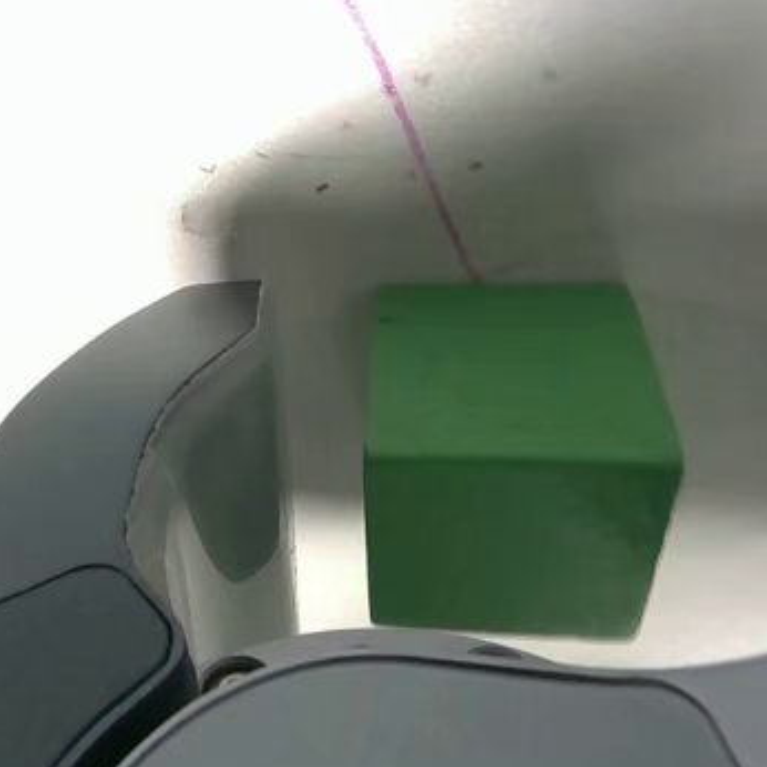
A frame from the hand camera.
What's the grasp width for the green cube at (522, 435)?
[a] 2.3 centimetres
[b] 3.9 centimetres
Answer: [b]
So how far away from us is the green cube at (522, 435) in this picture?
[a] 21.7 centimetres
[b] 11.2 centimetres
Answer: [b]
